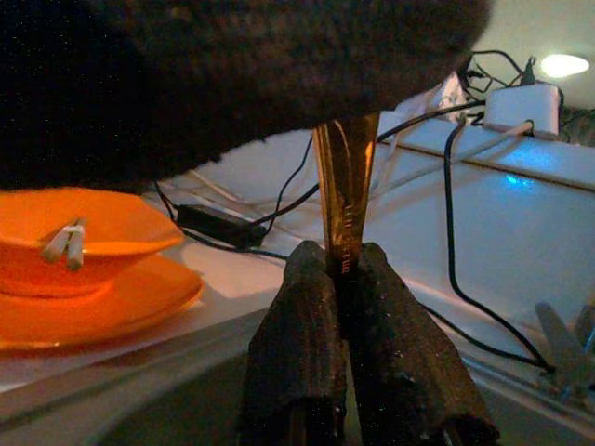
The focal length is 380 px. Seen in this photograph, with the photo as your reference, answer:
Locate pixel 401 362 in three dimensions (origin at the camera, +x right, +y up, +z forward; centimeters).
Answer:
(1.7, -2.3, 6.1)

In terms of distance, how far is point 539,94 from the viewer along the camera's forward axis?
1.275ft

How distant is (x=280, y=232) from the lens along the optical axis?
0.576 m

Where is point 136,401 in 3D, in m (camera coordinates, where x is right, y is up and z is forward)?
(-0.094, -0.108, 0.219)

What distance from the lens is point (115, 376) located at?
225 millimetres

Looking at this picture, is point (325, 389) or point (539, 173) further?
point (539, 173)

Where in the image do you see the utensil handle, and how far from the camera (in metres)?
(345, 200), 0.077 metres

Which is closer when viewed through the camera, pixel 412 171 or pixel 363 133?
pixel 363 133

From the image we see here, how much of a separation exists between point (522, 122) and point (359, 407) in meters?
0.422

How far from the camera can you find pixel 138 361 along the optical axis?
0.804ft

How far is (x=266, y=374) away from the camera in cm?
6.1

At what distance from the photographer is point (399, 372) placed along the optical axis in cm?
6.0

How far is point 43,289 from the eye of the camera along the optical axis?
0.263 metres

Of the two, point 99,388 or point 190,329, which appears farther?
point 190,329

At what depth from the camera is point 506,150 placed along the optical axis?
41.5 centimetres

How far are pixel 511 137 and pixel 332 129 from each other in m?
0.421

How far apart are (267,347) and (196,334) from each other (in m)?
0.257

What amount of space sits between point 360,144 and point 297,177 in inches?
18.98
